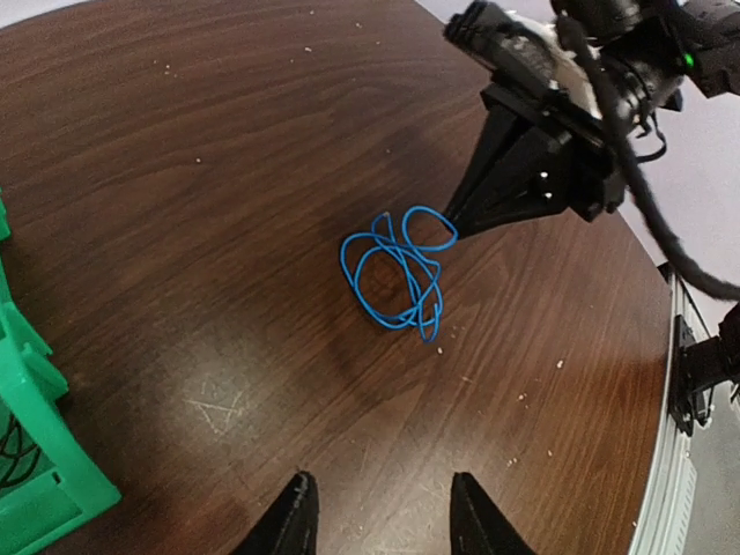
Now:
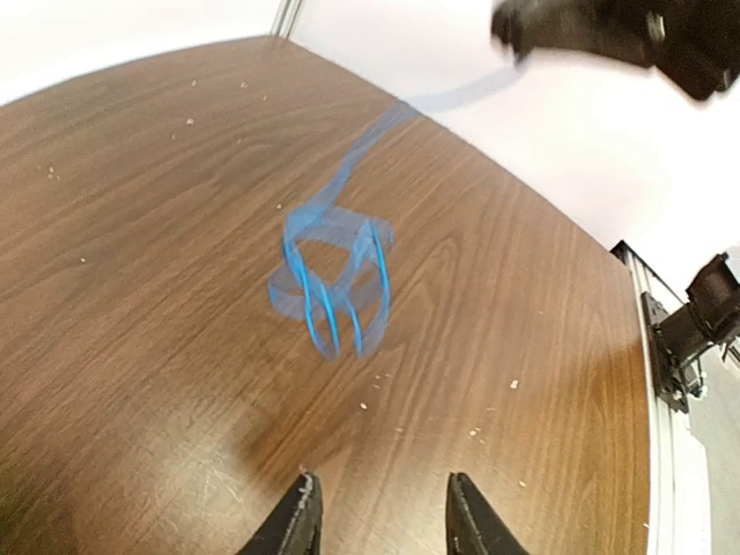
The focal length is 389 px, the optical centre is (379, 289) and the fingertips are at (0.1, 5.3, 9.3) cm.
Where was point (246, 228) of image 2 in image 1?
[358, 164]
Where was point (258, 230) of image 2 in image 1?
[368, 168]
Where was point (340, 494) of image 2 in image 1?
[409, 424]
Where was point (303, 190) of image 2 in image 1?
[411, 140]
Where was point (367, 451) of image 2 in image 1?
[437, 390]
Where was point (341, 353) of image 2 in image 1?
[427, 300]
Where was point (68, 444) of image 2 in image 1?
[166, 335]
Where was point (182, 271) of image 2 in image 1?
[295, 191]
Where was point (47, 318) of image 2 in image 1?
[157, 209]
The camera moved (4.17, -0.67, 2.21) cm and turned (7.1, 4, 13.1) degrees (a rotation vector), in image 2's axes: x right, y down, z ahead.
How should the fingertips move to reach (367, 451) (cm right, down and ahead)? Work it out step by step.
In image 1: (437, 390)
Lens distortion: small
With the camera's turn undone = (437, 390) rotated by (-7.1, -4, -13.1) degrees = (439, 428)
Shift in x = 439 - 367 = 72 px
Pixels from centre = 439 - 379 = 60 px
Depth = (focal length * move right - pixels from centre * move ahead) / shift = (389 * 4.17 - 60 * 2.21) / 72 = (1622.13 - 132.6) / 72 = 1489.53 / 72 = 20.7 cm
Right of the camera: about -0.7 cm
Down from the camera: about 9.2 cm
Offset = (right, down, depth) - fingertips = (-0.7, 9.2, 20.7) - (0.1, 5.3, 9.3) = (-0.8, 3.9, 11.4) cm
Between the fingers? no
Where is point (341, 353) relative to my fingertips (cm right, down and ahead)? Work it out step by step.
In image 1: (427, 300)
Lens distortion: small
With the camera's turn undone = (427, 300) rotated by (-7.1, -4, -13.1) degrees = (407, 340)
Shift in x = 407 - 341 = 66 px
Pixels from centre = 407 - 379 = 28 px
Depth = (focal length * move right - pixels from centre * move ahead) / shift = (389 * 4.17 - 28 * 2.21) / 66 = (1622.13 - 61.88) / 66 = 1560.25 / 66 = 23.6 cm
Right of the camera = (x - centre x) * depth / focal length = (341 - 379) * 23.6 / 389 = -2.3 cm
Down from the camera = (y - centre y) * depth / focal length = (353 - 289) * 23.6 / 389 = 3.9 cm
Offset = (right, down, depth) - fingertips = (-2.3, 3.9, 23.6) - (0.1, 5.3, 9.3) = (-2.4, -1.4, 14.3) cm
Between the fingers? no
